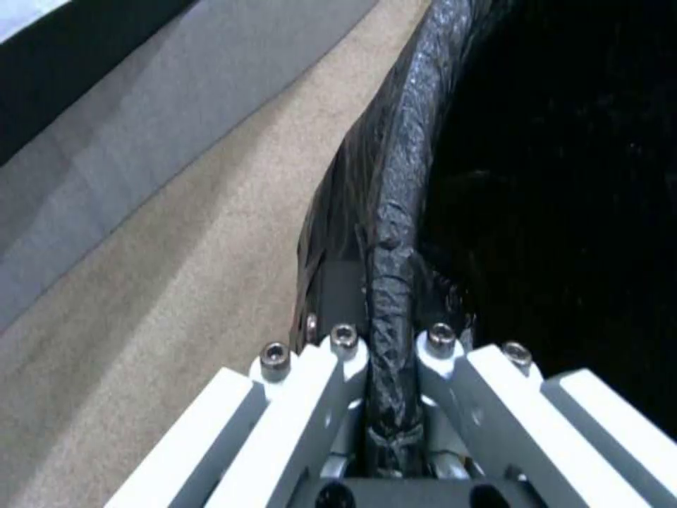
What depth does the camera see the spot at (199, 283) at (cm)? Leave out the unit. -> 47.0
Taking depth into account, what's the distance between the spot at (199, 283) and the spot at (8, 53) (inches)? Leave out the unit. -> 10.7
